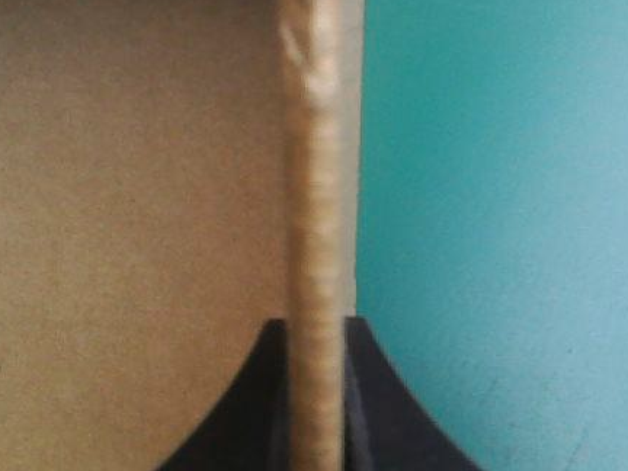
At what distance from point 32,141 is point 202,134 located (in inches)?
1.63

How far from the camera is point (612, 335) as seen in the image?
0.371 metres

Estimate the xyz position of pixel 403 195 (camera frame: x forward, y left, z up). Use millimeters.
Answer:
(434, -54, 24)

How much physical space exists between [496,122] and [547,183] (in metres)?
0.051

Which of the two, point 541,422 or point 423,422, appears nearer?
point 423,422

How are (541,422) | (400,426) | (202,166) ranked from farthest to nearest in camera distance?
(541,422), (202,166), (400,426)

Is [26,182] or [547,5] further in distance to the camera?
[547,5]

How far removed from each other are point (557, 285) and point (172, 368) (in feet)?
0.867

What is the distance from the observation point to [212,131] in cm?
16.7

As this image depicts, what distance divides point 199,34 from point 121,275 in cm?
6.1

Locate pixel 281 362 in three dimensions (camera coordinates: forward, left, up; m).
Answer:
(0.102, 0.005, -0.018)

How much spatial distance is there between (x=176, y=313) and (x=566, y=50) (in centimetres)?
35.6

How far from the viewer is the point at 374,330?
0.405 m

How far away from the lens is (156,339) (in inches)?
7.08

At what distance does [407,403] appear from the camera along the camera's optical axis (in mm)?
93

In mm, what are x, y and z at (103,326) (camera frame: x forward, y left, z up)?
(180, 52, -22)

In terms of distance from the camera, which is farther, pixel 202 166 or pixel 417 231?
pixel 417 231

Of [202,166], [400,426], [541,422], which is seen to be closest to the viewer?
[400,426]

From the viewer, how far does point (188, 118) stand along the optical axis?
0.167m

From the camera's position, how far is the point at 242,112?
166 millimetres

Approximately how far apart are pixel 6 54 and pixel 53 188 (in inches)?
1.31

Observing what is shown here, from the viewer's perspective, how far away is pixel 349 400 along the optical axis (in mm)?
92

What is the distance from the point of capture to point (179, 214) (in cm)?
17.2
